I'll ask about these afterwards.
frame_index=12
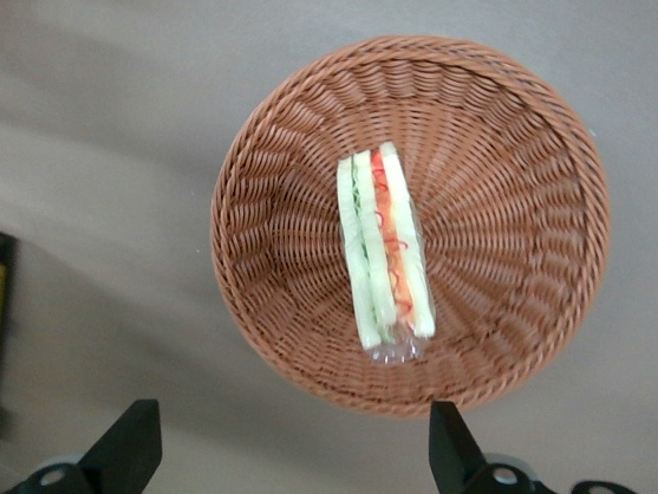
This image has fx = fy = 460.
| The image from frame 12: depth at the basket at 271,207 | 0.388 m |
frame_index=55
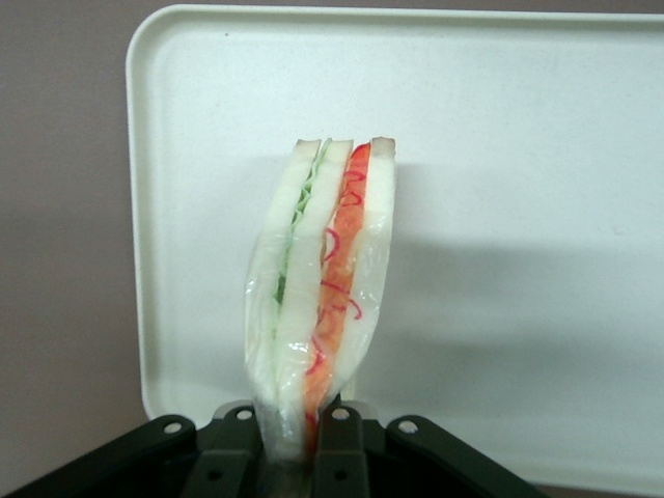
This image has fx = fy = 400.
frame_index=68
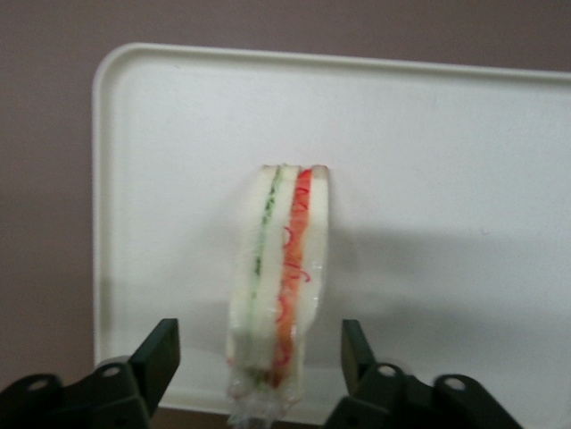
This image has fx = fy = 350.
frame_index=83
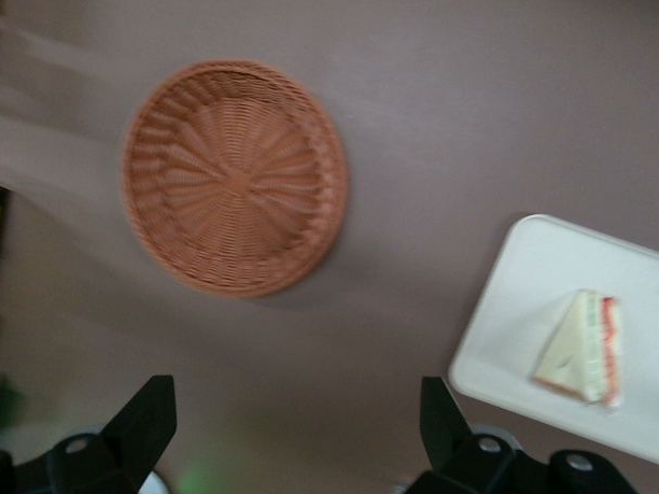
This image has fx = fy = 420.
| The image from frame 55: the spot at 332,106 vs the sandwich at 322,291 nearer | The sandwich at 322,291 |
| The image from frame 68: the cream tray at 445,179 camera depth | 0.239 m |
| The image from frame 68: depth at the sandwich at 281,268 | 0.186 m |
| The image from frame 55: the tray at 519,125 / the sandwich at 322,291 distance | 0.161 m |
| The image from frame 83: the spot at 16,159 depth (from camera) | 0.611 m |
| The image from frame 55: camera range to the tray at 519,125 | 0.219 m |
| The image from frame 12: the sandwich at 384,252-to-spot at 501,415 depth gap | 0.133 m |
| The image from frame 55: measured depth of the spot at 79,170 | 0.249 m |
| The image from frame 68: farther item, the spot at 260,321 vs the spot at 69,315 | The spot at 69,315 |
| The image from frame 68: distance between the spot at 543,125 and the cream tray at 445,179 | 0.072 m |
